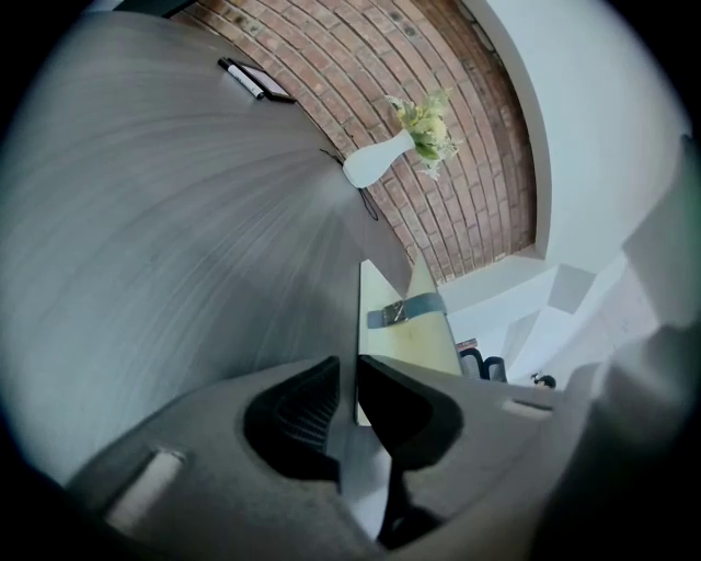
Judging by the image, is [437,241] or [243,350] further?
[437,241]

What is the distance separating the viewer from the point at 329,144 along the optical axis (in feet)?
1.429

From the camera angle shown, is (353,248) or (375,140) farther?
(375,140)

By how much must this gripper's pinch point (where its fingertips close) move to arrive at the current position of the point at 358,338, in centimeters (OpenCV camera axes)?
(0.1, 1.0, 5.7)

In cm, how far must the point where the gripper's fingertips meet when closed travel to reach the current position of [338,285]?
8.3

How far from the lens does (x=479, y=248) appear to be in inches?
27.72

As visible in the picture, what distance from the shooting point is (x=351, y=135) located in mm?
449

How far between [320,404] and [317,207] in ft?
0.698

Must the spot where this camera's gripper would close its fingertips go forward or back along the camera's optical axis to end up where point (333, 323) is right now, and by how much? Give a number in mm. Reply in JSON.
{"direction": "forward", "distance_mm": 35}

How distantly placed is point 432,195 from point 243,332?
28.04 inches

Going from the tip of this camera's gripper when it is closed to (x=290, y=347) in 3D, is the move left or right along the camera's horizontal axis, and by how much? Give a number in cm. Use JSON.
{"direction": "left", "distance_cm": 4.7}

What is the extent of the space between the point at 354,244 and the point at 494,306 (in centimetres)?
90.0

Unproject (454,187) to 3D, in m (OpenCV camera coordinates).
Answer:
(0.404, -0.350, 0.534)

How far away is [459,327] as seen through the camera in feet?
2.751

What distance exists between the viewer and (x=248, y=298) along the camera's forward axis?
0.295 ft

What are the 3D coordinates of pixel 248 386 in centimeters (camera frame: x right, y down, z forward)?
(-5.2, 5.5, 6.7)

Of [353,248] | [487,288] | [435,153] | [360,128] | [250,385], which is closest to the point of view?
[250,385]

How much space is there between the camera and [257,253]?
108 mm

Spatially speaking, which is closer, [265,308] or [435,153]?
[265,308]

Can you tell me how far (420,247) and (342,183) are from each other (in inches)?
20.45

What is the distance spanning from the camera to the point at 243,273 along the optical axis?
0.094 m

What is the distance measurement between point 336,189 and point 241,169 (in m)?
0.216

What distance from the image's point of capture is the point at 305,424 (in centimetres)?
7.7

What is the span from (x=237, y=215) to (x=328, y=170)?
0.285m

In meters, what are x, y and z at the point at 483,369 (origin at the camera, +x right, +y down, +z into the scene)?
(0.783, 0.541, 0.736)

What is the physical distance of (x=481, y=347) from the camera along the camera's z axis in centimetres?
156.5

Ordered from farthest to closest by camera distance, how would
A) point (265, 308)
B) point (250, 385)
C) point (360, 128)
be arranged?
1. point (360, 128)
2. point (265, 308)
3. point (250, 385)
